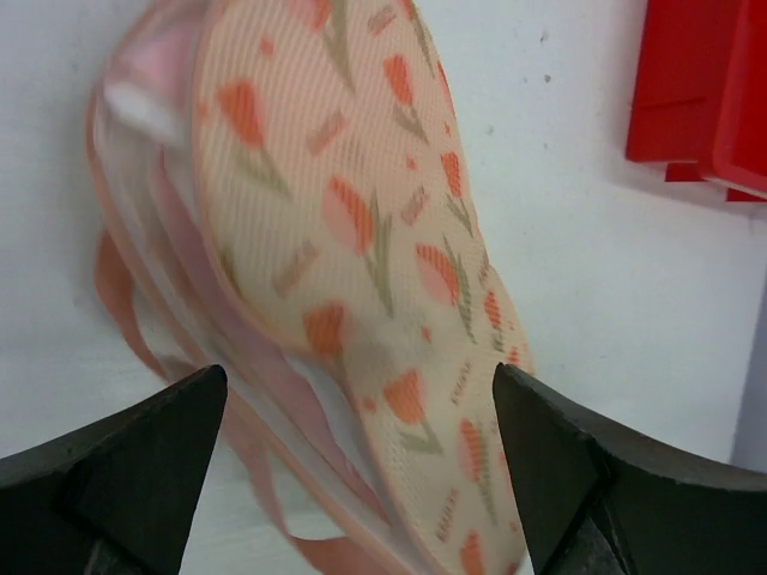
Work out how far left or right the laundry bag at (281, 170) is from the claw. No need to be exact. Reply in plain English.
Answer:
1 inch left to line up with the laundry bag.
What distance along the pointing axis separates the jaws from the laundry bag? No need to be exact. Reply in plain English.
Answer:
The laundry bag is 2 inches ahead.
